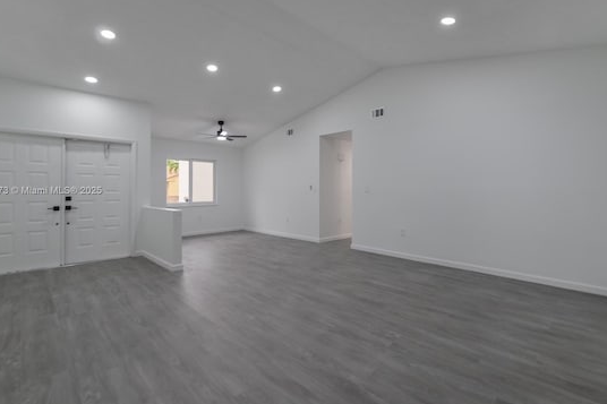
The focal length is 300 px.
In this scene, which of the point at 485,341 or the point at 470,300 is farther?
the point at 470,300

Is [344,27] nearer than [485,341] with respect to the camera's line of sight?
No

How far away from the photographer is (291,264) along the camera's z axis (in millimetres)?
5154

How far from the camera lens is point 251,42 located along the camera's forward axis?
14.6ft

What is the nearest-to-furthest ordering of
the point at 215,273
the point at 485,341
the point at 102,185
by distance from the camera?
the point at 485,341, the point at 215,273, the point at 102,185

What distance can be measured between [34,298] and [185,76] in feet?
12.1

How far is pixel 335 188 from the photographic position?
744 cm

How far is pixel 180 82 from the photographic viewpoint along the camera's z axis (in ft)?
17.2

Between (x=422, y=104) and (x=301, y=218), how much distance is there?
3.87m

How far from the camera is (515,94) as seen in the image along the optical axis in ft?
13.3

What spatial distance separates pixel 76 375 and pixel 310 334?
170 centimetres

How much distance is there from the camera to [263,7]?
144 inches

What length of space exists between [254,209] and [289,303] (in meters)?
5.95

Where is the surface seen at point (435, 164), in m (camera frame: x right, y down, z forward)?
(2.24, -0.64, 4.95)

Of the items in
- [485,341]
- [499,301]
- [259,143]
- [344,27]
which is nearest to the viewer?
[485,341]

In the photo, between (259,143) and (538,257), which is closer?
(538,257)

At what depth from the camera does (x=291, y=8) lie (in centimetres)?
364

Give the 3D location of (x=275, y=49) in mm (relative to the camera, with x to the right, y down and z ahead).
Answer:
(-424, -2416, 4694)

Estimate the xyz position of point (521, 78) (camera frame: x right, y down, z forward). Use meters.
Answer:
(3.06, -1.73, 4.00)

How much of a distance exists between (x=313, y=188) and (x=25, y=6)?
5.34 m

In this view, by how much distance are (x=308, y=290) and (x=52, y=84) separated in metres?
5.11

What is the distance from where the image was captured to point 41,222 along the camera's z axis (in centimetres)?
501

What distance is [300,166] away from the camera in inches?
296
